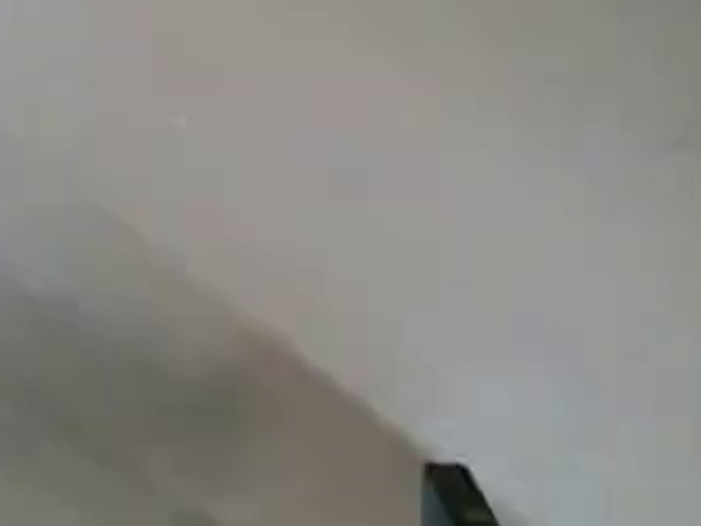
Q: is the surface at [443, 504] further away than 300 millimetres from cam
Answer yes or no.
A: no
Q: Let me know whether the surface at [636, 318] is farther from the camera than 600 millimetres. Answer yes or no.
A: no
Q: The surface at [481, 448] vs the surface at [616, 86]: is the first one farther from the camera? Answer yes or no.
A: yes
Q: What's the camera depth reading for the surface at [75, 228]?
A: 295 millimetres
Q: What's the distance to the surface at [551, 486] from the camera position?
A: 305 millimetres
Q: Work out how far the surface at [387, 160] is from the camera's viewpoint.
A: 268 millimetres
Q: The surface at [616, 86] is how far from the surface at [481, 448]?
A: 126 millimetres
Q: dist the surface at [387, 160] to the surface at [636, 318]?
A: 88 millimetres
